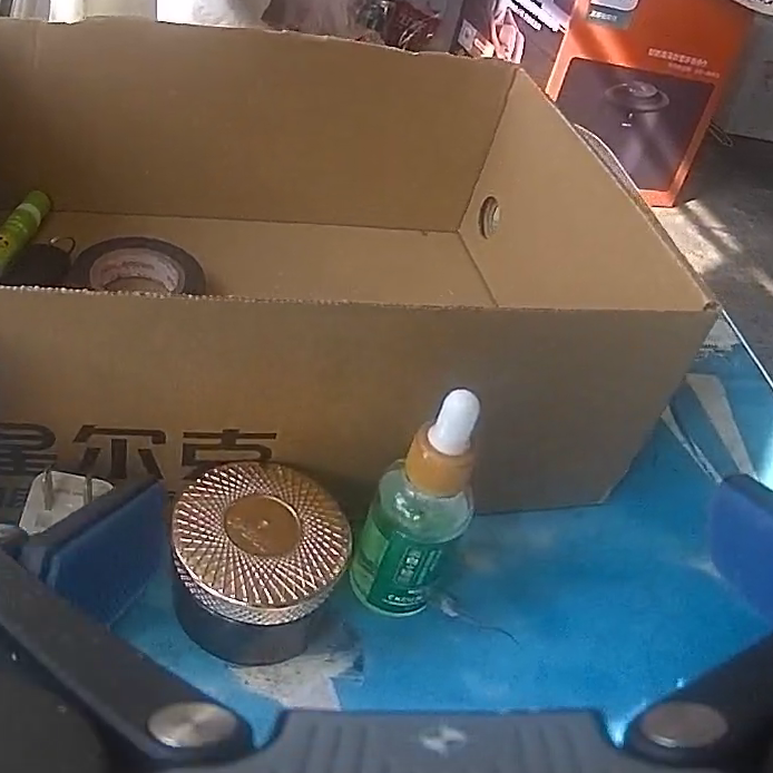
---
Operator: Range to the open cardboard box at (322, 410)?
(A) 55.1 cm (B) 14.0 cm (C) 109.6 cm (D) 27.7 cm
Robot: D
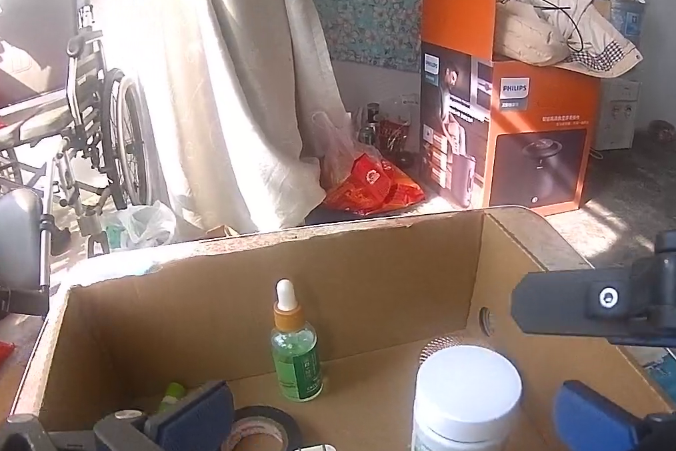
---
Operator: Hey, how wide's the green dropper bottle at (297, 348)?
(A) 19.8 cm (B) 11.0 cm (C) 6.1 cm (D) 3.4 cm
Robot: D
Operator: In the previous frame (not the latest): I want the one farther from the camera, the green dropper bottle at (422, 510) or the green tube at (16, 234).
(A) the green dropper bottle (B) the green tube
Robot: B
